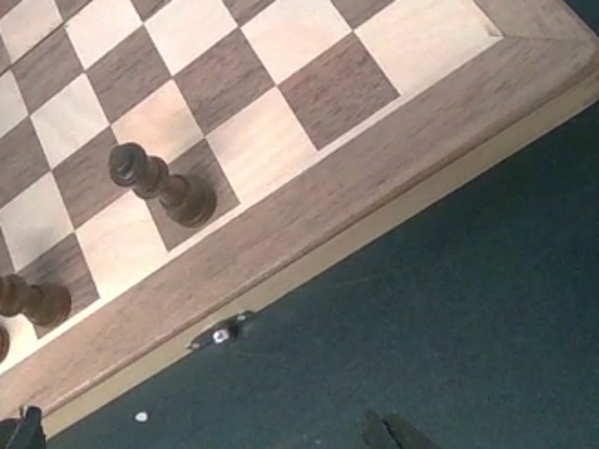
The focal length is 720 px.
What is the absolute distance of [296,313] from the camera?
0.810 ft

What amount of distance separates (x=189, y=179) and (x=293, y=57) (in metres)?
0.056

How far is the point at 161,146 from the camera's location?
0.255m

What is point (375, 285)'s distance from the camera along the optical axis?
241mm

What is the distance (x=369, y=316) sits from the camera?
0.782ft

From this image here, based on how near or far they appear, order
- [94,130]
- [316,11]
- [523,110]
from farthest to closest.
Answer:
[94,130], [316,11], [523,110]

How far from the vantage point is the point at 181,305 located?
0.235 meters

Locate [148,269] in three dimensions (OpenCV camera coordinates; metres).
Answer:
(-0.052, 0.015, 0.243)

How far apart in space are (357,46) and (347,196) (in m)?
0.051

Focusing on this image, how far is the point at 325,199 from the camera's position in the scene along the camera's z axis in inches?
8.97

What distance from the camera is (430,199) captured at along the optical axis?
237 millimetres

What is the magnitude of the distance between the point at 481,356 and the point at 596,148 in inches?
2.80

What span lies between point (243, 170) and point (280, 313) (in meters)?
0.051

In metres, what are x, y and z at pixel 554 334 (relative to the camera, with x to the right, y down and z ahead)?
(0.072, 0.031, 0.219)

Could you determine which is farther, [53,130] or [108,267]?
[53,130]

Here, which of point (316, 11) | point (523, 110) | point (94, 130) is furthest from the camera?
point (94, 130)

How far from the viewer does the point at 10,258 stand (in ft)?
0.872

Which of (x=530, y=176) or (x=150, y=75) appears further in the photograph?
(x=150, y=75)

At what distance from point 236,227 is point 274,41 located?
0.220 ft

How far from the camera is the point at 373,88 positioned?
0.232m

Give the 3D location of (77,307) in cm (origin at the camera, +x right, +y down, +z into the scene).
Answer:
(-8.0, 3.0, 25.0)

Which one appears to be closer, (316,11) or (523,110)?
(523,110)

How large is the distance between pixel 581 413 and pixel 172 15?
0.190m
